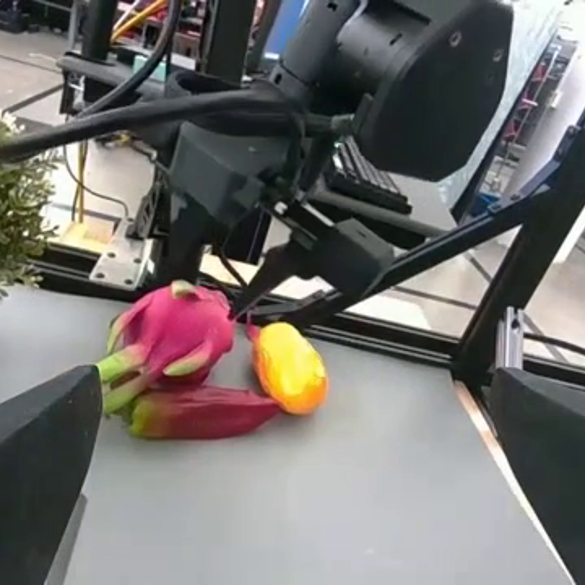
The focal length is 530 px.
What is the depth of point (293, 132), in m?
0.276
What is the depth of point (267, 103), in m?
0.272
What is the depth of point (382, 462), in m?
0.452
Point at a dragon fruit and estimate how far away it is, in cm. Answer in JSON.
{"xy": [169, 342], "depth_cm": 41.1}
